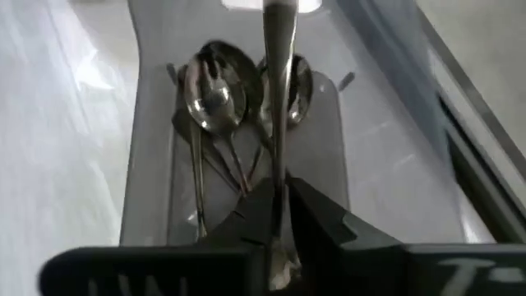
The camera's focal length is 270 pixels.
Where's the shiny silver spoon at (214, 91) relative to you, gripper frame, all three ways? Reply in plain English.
0.039 m left, 0.030 m up and 0.069 m forward, gripper frame.
